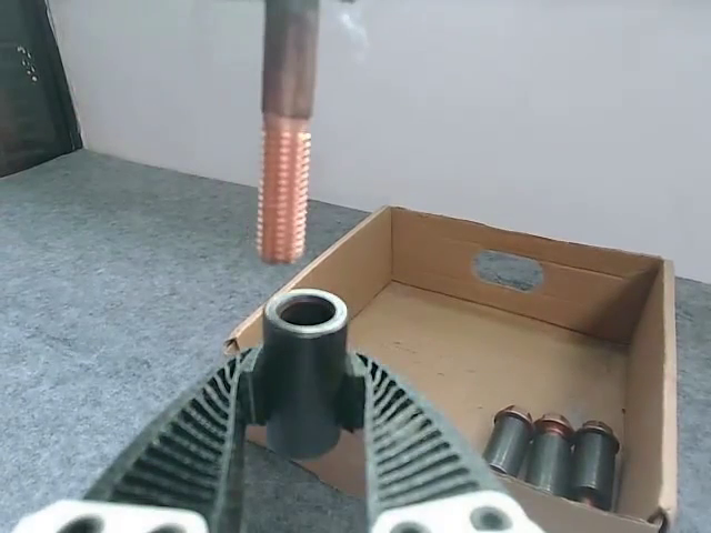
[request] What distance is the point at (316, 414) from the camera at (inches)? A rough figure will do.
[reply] about 4 in
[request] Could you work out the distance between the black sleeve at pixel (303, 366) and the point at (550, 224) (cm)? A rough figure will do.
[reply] about 40 cm
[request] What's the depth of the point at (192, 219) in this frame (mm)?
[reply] about 531 mm
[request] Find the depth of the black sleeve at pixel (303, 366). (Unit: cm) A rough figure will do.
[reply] about 10 cm
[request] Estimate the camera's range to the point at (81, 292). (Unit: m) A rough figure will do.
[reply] about 0.40 m
